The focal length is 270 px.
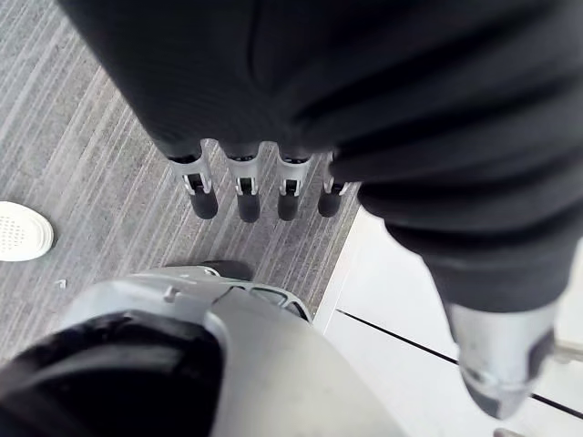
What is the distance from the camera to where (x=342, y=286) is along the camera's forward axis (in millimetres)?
549

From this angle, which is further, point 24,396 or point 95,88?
point 95,88

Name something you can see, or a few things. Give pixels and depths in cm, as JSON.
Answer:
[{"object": "white round disc", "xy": [20, 232], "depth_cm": 47.2}]

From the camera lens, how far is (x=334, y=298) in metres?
0.558

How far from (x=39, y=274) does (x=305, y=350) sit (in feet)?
2.128

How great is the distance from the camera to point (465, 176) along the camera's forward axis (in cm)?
6.1

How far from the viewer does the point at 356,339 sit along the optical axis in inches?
17.05

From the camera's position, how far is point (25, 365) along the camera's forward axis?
6.2cm

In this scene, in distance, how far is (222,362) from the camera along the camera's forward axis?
7.2 centimetres

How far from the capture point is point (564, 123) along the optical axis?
0.053 meters

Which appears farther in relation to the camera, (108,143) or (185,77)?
(108,143)

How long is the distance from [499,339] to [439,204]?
2.37 inches

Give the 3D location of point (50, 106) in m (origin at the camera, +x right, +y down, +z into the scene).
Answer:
(-0.477, -0.227, 0.522)

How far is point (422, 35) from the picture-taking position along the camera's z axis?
4.9 cm

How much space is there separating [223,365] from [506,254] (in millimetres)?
74

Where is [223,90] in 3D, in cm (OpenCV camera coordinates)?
(-1.9, -3.3, 6.8)

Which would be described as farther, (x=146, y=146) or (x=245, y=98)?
(x=146, y=146)

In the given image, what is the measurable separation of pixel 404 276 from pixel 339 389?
346 mm
